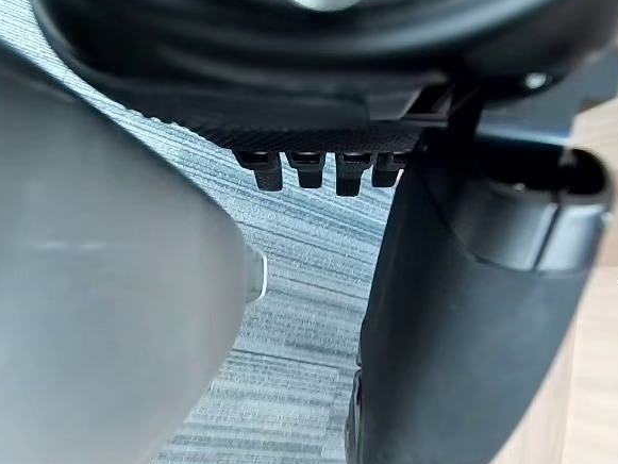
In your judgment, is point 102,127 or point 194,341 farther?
point 194,341

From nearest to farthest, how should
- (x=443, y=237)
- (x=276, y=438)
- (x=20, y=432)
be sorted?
(x=443, y=237)
(x=20, y=432)
(x=276, y=438)

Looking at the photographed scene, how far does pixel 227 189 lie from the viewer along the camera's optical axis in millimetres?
508

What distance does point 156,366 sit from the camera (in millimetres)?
89

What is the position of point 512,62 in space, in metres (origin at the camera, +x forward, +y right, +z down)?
(0.043, 0.028, -0.023)

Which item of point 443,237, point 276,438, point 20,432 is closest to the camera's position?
point 443,237

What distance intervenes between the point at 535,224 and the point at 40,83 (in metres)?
0.08

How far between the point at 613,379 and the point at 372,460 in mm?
732

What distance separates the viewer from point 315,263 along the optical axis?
0.54 meters

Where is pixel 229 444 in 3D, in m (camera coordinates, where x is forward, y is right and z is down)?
(0.464, -0.115, 0.307)

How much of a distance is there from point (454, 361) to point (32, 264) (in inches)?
2.76

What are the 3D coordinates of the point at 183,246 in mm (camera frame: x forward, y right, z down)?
(86, -32, 4)

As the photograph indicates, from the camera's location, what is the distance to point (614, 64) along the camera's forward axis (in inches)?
1.83

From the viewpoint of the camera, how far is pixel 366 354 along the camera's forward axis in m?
0.07

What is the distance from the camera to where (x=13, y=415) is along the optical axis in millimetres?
73

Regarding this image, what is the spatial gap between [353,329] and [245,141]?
512 millimetres

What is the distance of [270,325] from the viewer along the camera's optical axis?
504 mm

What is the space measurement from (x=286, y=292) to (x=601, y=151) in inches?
17.15

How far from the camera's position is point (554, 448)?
563mm

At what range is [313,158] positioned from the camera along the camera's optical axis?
13.1cm

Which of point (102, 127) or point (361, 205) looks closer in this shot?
point (102, 127)

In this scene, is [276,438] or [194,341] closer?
[194,341]
